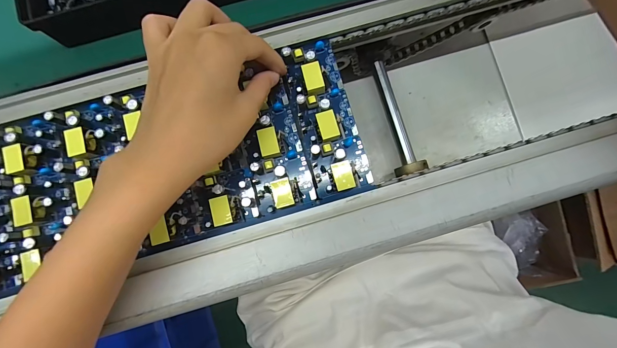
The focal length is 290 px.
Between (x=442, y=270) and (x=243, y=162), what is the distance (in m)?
0.27

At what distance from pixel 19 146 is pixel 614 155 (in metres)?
0.47

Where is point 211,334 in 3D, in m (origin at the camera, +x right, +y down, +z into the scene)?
(-0.281, 0.463, 0.849)

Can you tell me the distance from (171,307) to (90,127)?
6.10 inches

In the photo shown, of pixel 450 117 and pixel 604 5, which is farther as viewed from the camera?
pixel 450 117

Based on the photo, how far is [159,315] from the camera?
0.22 meters

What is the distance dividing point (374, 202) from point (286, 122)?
3.84 inches

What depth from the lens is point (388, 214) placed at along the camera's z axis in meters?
0.23

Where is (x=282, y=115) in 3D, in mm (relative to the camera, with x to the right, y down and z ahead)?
(-22, -49, 248)

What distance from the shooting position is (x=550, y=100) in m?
0.40

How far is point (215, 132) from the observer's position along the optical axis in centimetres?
17.5

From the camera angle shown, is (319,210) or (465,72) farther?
(465,72)

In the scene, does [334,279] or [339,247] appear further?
[334,279]

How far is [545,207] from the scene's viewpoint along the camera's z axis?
74.8cm

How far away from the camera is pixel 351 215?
227mm

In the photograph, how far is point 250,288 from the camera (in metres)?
0.22

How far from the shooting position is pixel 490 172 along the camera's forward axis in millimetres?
230

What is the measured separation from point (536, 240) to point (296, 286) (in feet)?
2.50

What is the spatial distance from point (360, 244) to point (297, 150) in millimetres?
90

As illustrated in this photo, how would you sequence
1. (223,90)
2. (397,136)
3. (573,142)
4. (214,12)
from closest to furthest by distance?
(223,90), (214,12), (573,142), (397,136)

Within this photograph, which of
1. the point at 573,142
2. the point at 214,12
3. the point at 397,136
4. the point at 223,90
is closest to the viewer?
the point at 223,90

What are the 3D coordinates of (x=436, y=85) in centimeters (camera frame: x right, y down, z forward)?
(15.4, -10.6, 35.5)

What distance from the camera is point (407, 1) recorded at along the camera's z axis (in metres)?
0.26
